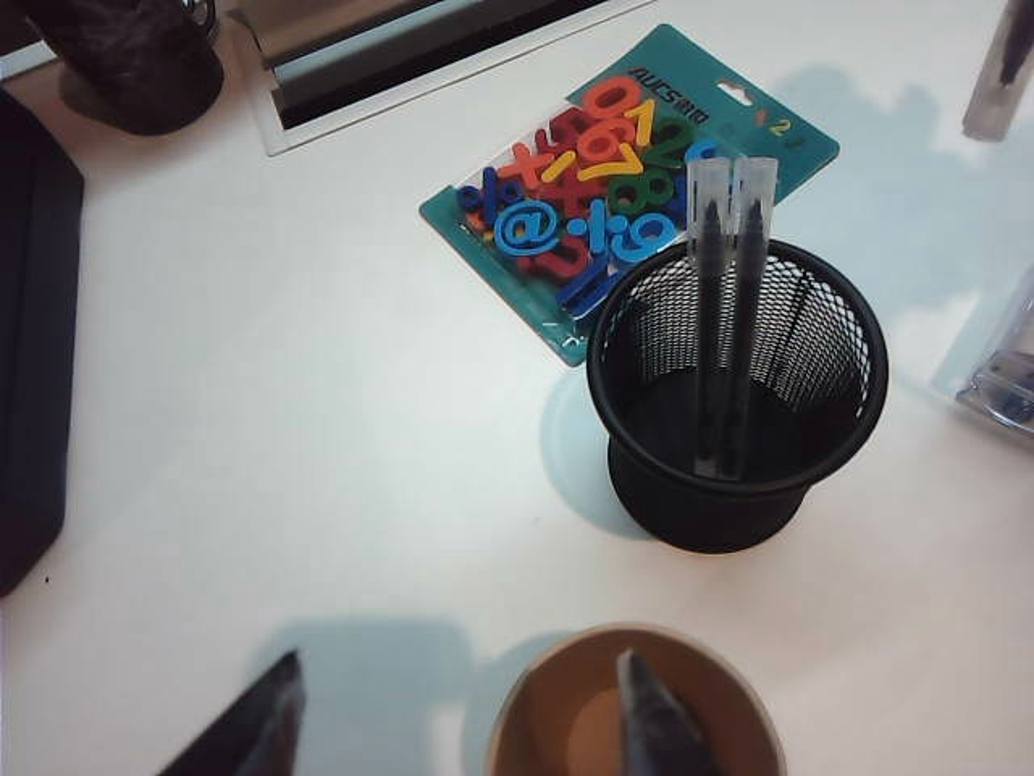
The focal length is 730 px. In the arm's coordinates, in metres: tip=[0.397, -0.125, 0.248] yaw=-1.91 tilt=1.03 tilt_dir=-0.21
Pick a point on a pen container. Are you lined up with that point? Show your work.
Pen container: pixel (706, 514)
Spot straight below the gripper: (612, 762)
Offset right in the image ≈ 0.042 m
Offset up in the image ≈ 0.080 m
Image right, in the arm's axes = (cos(yaw), sin(yaw)) = (cos(-1.91), sin(-1.91)) = (-0.333, -0.943)
Image up, in the arm's axes = (-sin(yaw), cos(yaw)) = (0.943, -0.333)
Move = offset right × image right + offset up × image up = 0.042 × (-0.333, -0.943) + 0.080 × (0.943, -0.333) = (0.061, -0.066) m
New position = tip + move = (0.397, -0.125) + (0.061, -0.066) = (0.458, -0.191) m
Distance to move = √(0.061² + (-0.066)²) = 0.090 m
Lined up (within 0.02 m)? 0.090 ≥ 0.02, so no
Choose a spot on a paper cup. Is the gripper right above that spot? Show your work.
Paper cup: pixel (556, 736)
Spot straight below the gripper: (612, 762)
Offset right in the image ≈ -0.016 m
Offset up in the image ≈ 0.006 m
Image right, in the arm's axes = (cos(yaw), sin(yaw)) = (cos(-1.91), sin(-1.91)) = (-0.333, -0.943)
Image up, in the arm's axes = (-sin(yaw), cos(yaw)) = (0.943, -0.333)
Move = offset right × image right + offset up × image up = -0.016 × (-0.333, -0.943) + 0.006 × (0.943, -0.333) = (0.011, 0.013) m
New position = tip + move = (0.397, -0.125) + (0.011, 0.013) = (0.408, -0.112) m
Distance to move = √(0.011² + 0.013²) = 0.017 m
Lined up (within 0.02 m)? 0.017 < 0.02, so yes
